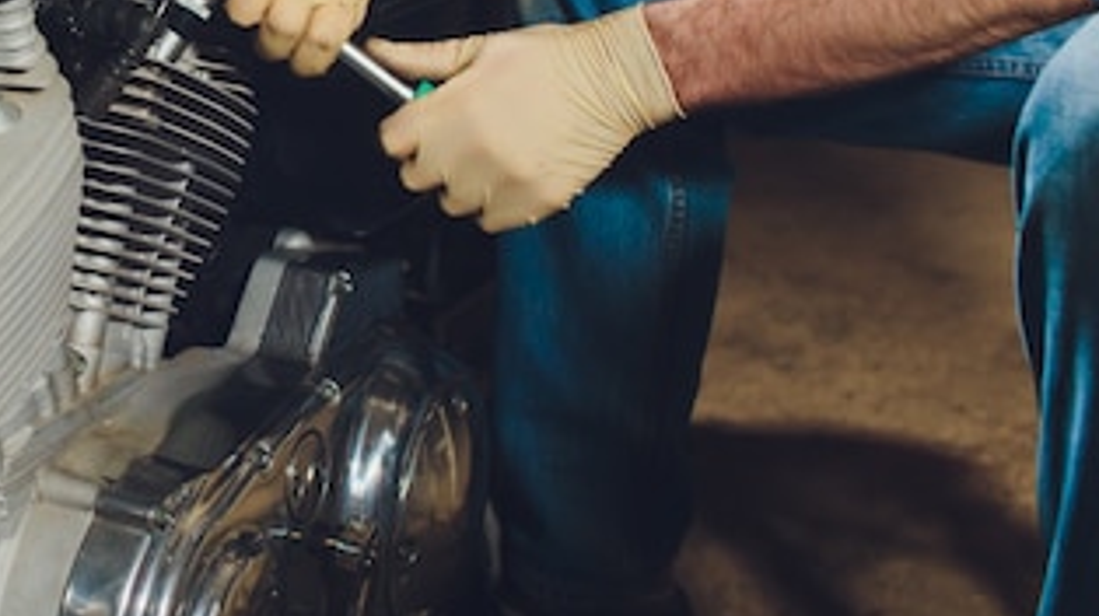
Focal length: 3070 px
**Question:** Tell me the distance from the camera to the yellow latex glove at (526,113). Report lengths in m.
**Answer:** 1.55 m

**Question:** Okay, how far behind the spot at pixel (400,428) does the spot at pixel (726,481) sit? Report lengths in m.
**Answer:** 0.50 m

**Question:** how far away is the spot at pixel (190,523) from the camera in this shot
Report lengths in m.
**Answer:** 1.45 m

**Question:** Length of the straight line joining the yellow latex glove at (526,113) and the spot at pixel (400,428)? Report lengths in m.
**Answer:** 0.18 m

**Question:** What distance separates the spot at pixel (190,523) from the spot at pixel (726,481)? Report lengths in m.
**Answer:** 0.76 m

